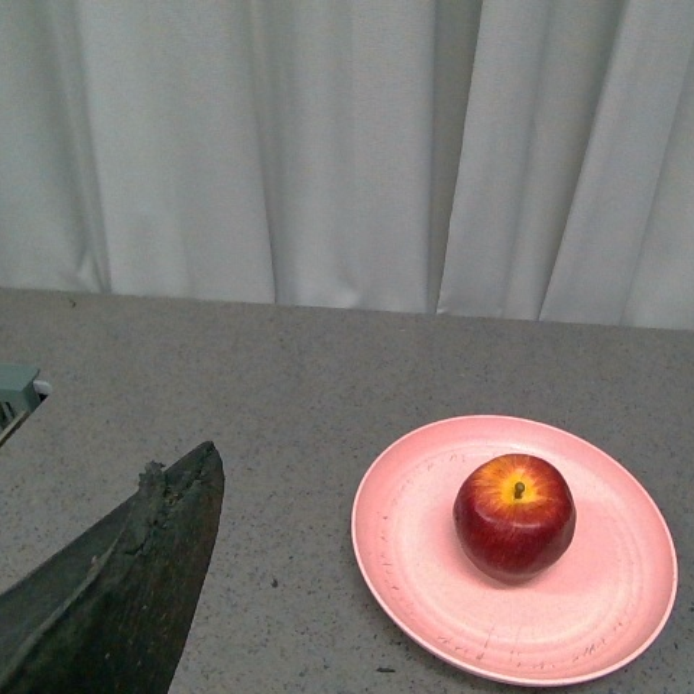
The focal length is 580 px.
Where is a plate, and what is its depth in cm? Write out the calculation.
Pixel: (593, 593)
Edges: (365, 476), (664, 625)
Size in the image = sqrt((664 - 365)^2 + (625 - 476)^2) = 334 px
Physical size: about 22.2 cm
Depth = focal length * physical size / size in the image = 580 * 22.2 / 334 = 38.6 cm
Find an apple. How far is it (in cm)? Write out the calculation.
Pixel: (515, 516)
Edges: (464, 549), (565, 481)
Size in the image = sqrt((565 - 464)^2 + (549 - 481)^2) = 122 px
Physical size: about 8.0 cm
Depth = focal length * physical size / size in the image = 580 * 8.0 / 122 = 38.0 cm
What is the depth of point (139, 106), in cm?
59.4
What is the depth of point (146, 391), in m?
0.560
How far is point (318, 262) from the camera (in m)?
0.692
